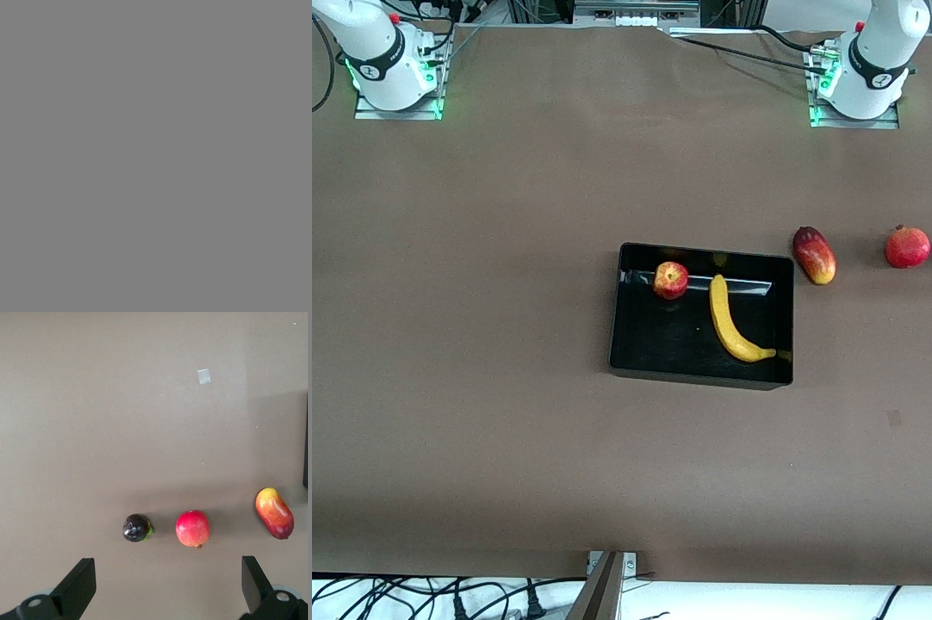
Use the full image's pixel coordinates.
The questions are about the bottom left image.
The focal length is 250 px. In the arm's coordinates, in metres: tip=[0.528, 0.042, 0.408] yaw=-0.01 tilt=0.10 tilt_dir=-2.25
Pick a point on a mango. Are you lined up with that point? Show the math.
Mango: at (274, 513)
Spot straight below the gripper: (192, 465)
Offset right in the image ≈ 0.176 m
Offset up in the image ≈ -0.098 m
Image right, in the arm's axes = (cos(yaw), sin(yaw)) = (cos(-0.01), sin(-0.01)) = (1.000, -0.010)
Image up, in the arm's axes = (-sin(yaw), cos(yaw)) = (0.010, 1.000)
Move = offset right × image right + offset up × image up = 0.176 × (1.000, -0.010) + (-0.098) × (0.010, 1.000) = (0.175, -0.100) m
New position = tip + move = (0.528, 0.042) + (0.175, -0.100) = (0.703, -0.058) m
Length of the move = √(0.175² + (-0.100)²) = 0.202 m
Lined up (within 0.02 m)? 0.202 ≥ 0.02, so no
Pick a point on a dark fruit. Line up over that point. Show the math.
Dark fruit: at (136, 527)
Spot straight below the gripper: (192, 465)
Offset right in the image ≈ -0.124 m
Offset up in the image ≈ -0.129 m
Image right, in the arm's axes = (cos(yaw), sin(yaw)) = (cos(-0.01), sin(-0.01)) = (1.000, -0.010)
Image up, in the arm's axes = (-sin(yaw), cos(yaw)) = (0.010, 1.000)
Move = offset right × image right + offset up × image up = -0.124 × (1.000, -0.010) + (-0.129) × (0.010, 1.000) = (-0.125, -0.128) m
New position = tip + move = (0.528, 0.042) + (-0.125, -0.128) = (0.403, -0.086) m
Length of the move = √((-0.125)² + (-0.128)²) = 0.179 m
Lined up to begin with (within 0.02 m)? 0.179 ≥ 0.02, so no
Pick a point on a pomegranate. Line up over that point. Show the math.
Pomegranate: at (192, 528)
Spot straight below the gripper: (192, 465)
Offset right in the image ≈ 0.000 m
Offset up in the image ≈ -0.126 m
Image right, in the arm's axes = (cos(yaw), sin(yaw)) = (cos(-0.01), sin(-0.01)) = (1.000, -0.010)
Image up, in the arm's axes = (-sin(yaw), cos(yaw)) = (0.010, 1.000)
Move = offset right × image right + offset up × image up = 0.000 × (1.000, -0.010) + (-0.126) × (0.010, 1.000) = (-0.001, -0.126) m
New position = tip + move = (0.528, 0.042) + (-0.001, -0.126) = (0.527, -0.084) m
Length of the move = √((-0.001)² + (-0.126)²) = 0.126 m
Lined up to begin with (within 0.02 m)? 0.126 ≥ 0.02, so no
